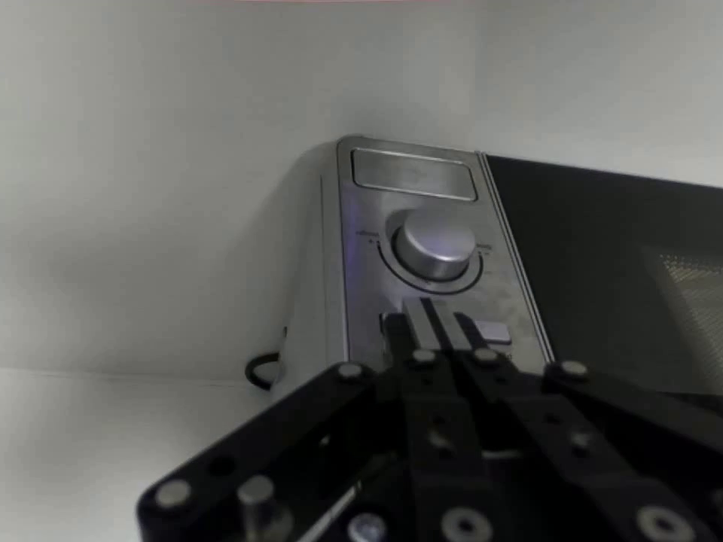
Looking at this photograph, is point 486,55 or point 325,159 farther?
point 325,159

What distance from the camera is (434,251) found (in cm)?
20.1

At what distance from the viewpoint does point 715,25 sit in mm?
239

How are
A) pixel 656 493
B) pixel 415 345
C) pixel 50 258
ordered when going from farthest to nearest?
pixel 50 258 > pixel 415 345 > pixel 656 493

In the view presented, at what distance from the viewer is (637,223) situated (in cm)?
26.7

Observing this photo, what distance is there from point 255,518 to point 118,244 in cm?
27.7

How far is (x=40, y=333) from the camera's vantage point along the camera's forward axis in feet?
1.273

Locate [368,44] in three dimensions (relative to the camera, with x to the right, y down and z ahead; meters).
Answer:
(0.003, -0.101, 0.231)

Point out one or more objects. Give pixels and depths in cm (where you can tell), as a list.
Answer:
- control strip (498, 296): 20.9 cm
- button (494, 333)

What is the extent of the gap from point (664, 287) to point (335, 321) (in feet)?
0.499

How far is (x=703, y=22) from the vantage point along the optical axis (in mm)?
237

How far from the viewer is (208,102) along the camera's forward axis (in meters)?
0.246

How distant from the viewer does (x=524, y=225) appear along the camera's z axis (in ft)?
0.797

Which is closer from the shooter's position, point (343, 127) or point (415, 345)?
point (415, 345)

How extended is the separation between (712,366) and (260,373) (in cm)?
33.6

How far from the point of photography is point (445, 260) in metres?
0.201

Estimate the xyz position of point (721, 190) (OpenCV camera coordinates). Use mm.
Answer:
(200, -45, 305)

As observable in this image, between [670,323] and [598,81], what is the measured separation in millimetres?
117
